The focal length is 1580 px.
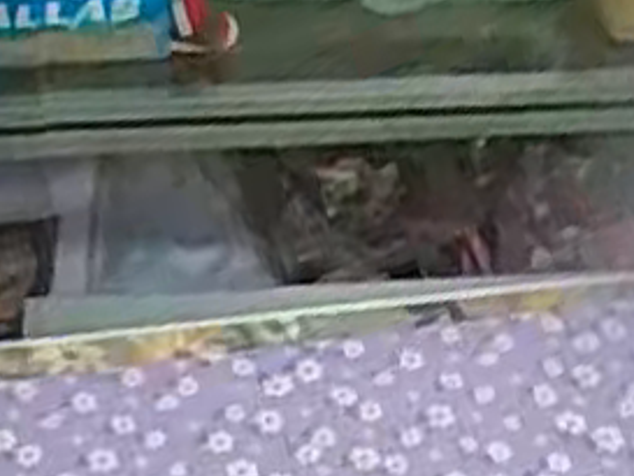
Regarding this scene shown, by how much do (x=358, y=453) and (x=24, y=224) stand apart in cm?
43.5

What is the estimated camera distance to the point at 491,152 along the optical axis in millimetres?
887

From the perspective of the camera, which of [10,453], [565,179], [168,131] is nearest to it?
[10,453]

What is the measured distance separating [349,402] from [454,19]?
305 mm

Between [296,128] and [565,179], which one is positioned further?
[565,179]

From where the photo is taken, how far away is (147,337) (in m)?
0.546

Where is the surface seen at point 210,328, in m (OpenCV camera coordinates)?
(-0.036, 0.031, 0.549)

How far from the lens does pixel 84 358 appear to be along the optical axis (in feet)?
1.766

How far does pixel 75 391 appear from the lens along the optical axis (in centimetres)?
52.7

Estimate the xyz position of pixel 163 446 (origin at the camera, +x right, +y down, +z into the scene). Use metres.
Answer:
(-0.048, 0.066, 0.513)

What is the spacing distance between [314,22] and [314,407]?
29.1cm

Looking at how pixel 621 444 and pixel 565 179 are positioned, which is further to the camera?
pixel 565 179

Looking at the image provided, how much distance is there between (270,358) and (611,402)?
0.117m

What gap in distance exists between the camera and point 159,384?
535 millimetres

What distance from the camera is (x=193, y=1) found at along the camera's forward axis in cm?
74.2

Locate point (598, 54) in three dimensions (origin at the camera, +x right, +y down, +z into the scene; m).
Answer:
(0.133, -0.087, 0.742)

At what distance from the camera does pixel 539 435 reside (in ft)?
1.718

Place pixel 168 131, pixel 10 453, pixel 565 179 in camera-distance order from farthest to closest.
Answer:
pixel 565 179 → pixel 168 131 → pixel 10 453

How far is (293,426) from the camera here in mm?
522

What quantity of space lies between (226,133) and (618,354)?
0.217 metres

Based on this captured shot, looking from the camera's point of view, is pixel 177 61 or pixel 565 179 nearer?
pixel 177 61

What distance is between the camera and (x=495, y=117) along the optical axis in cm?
70.5

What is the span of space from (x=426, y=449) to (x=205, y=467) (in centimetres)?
7.1
